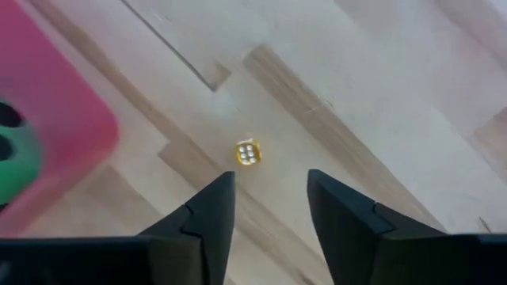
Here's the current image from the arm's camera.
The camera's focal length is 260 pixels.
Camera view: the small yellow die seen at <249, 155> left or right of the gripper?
left
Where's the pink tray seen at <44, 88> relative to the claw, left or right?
left
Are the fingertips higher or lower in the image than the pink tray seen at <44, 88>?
lower
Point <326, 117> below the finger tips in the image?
no
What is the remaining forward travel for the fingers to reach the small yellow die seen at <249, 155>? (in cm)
5.5cm
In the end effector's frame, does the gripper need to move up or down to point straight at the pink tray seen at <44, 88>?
up
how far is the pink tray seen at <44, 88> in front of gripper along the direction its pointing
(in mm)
79mm
